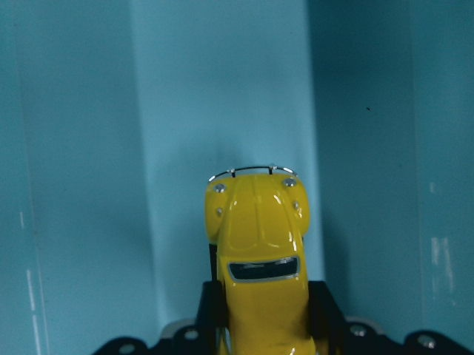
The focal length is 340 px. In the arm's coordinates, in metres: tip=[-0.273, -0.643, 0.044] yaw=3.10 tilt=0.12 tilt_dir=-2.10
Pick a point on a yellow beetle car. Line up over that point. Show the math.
Yellow beetle car: at (257, 210)
Spot straight below the gripper: (264, 303)
Error right in the picture ~ -0.004 m
Error up in the picture ~ 0.045 m
Picture right, in the arm's axes = (cos(yaw), sin(yaw)) = (cos(3.10), sin(3.10)) = (-0.999, 0.042)
Picture up, in the arm's axes = (-sin(yaw), cos(yaw)) = (-0.042, -0.999)
Move = error right * picture right + error up * picture up = -0.004 * (-0.999, 0.042) + 0.045 * (-0.042, -0.999) = (0.002, -0.045) m
Goal = tip + move = (-0.273, -0.643) + (0.002, -0.045) = (-0.271, -0.688) m
Length of the move = sqrt(0.002**2 + (-0.045)**2) = 0.045 m
Lined up before the move (within 0.02 m)? 0.045 >= 0.02, so no
